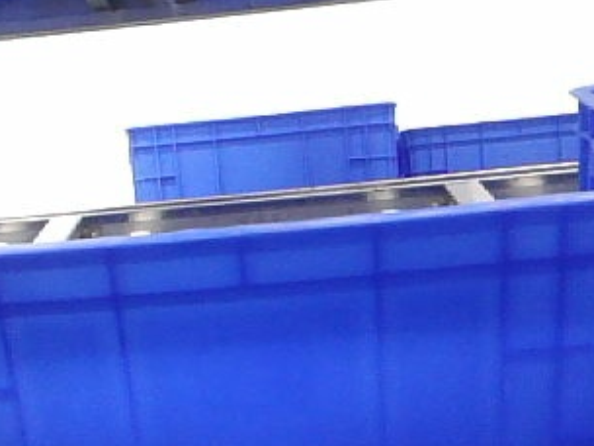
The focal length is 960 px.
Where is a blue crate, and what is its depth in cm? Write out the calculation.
Location: (315, 147)
Opposite edges: (133, 166), (396, 139)
Size in the image = sqrt((396 - 133)**2 + (166 - 139)**2) = 264 px
True size ~ 42.0 cm
Distance = focal length * true size / size in the image = 960 * 42.0 / 264 = 152.7 cm
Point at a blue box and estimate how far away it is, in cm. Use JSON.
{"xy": [524, 433], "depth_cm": 53.4}
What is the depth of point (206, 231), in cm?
50.8
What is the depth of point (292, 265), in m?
0.502
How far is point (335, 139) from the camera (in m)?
1.528
